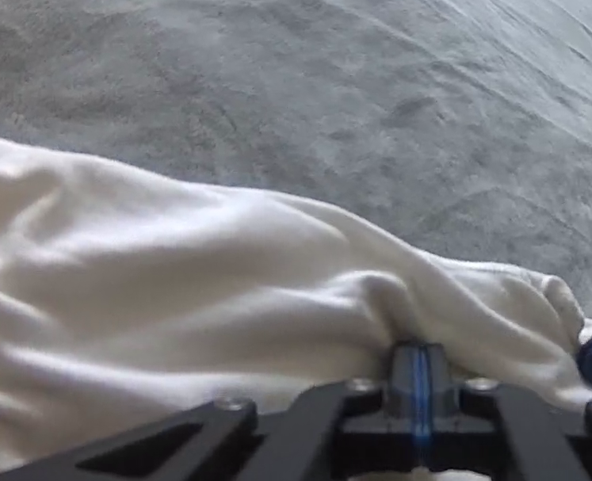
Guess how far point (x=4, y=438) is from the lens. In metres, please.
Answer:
Around 0.092 m
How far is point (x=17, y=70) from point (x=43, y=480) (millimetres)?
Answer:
Around 111 mm
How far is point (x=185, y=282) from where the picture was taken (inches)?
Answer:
Around 5.0 in
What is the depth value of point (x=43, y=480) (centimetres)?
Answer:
Around 7.1 cm
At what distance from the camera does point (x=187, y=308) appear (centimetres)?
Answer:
Around 12.5 cm
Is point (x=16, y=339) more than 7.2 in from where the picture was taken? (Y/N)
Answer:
N
